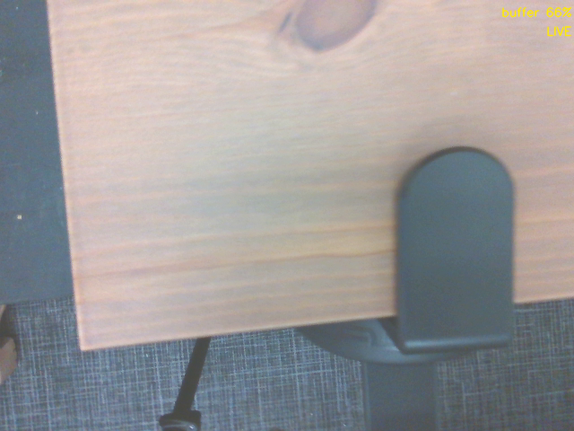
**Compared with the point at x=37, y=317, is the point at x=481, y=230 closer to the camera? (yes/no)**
yes

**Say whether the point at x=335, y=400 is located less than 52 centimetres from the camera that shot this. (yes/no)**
no

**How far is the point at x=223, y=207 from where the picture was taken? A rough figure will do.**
about 18 centimetres

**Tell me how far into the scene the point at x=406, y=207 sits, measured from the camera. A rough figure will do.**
about 18 centimetres

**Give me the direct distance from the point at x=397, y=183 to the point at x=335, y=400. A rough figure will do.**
about 84 centimetres

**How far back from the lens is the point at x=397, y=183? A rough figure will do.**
about 18 centimetres

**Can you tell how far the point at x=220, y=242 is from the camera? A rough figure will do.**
about 18 centimetres

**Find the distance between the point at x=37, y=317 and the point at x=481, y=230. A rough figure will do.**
about 92 centimetres

